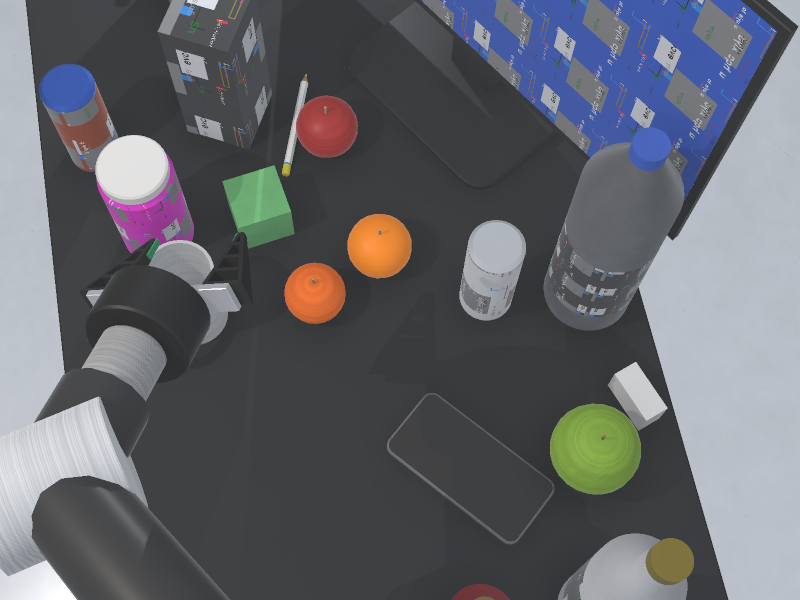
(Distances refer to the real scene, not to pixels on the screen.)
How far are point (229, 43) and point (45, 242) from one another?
101.6 cm

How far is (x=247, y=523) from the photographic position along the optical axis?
113.2 cm

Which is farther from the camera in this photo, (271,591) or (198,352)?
(198,352)

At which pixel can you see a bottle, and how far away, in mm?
[633,571], 881 mm

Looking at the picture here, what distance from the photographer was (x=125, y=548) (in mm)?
664

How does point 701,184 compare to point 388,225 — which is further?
point 388,225

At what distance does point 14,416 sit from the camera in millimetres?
1899

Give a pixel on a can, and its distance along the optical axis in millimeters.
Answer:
(77, 113), 1144 millimeters

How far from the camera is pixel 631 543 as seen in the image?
0.92 meters

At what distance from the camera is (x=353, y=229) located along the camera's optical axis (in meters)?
1.19

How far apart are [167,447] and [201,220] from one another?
0.24 m

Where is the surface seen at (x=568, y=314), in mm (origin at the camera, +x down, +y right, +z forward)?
(14, 166, 1184)

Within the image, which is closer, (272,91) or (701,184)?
(701,184)

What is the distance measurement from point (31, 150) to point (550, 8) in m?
1.27

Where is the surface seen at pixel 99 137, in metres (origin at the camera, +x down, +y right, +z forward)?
(-0.162, -0.300, 1.200)

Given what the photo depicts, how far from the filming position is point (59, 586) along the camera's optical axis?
180.7 cm

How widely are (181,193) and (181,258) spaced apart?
0.206 ft

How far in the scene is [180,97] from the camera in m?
1.21

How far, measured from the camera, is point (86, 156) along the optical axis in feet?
4.01
